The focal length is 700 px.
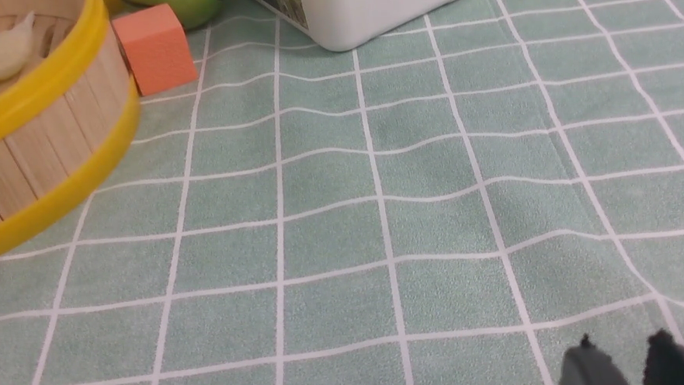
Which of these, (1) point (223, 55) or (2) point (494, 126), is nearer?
(2) point (494, 126)

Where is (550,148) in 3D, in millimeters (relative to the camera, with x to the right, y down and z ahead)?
(101, -21, 345)

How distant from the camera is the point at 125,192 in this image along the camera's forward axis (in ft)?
1.19

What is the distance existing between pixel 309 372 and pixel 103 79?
19.9 centimetres

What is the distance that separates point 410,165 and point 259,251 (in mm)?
87

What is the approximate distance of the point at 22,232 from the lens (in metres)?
0.34

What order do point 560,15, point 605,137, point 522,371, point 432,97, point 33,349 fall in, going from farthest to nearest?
point 560,15 → point 432,97 → point 605,137 → point 33,349 → point 522,371

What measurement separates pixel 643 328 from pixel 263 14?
12.94 inches

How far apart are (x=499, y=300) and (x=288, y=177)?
127 mm

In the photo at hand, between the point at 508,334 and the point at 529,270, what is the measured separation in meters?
0.03

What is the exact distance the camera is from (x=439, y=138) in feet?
1.18

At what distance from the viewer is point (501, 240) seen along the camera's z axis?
11.86 inches

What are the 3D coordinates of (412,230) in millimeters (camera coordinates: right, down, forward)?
(32, 17, 314)

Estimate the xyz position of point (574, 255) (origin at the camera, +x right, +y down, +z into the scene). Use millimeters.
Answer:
(95, 26, 288)

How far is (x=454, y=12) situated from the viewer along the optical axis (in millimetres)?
456

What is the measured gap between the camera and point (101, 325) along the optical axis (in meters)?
0.30

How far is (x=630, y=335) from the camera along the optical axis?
0.26 m

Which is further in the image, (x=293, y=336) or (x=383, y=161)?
(x=383, y=161)

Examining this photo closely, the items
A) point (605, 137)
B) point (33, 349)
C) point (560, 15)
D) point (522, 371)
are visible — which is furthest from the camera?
point (560, 15)

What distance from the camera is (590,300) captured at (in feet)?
0.89

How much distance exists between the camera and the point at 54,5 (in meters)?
0.44

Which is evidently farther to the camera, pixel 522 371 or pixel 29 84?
pixel 29 84

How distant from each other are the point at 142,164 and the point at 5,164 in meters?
0.07
